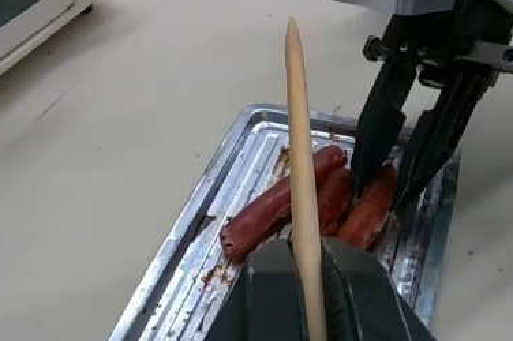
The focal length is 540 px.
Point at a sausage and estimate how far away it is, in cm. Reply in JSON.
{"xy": [367, 217], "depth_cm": 26.3}
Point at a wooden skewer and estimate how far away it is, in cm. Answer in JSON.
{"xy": [303, 194], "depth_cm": 9.5}
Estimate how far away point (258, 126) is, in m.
0.342
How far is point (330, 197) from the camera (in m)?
0.271
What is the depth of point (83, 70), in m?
0.403
